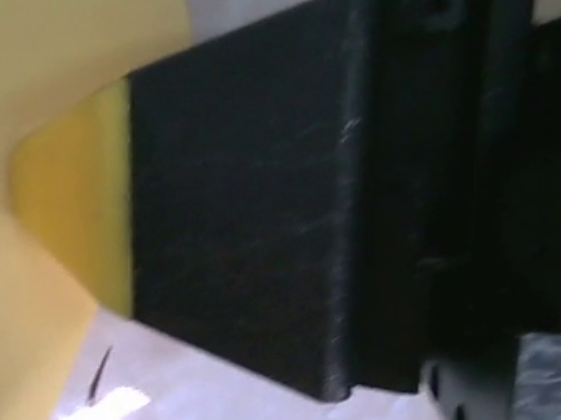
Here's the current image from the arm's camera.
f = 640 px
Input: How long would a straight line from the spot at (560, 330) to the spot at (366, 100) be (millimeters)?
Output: Approximately 37 millimeters.
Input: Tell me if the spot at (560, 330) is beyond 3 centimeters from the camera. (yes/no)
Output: yes
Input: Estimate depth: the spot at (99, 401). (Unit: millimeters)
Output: Around 132 millimeters.
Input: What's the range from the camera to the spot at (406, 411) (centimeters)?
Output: Approximately 22.5 centimeters.
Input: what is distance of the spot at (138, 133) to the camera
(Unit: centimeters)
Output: Depth: 9.4 centimeters.
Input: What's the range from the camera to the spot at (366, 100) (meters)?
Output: The spot at (366, 100) sits about 0.087 meters away.
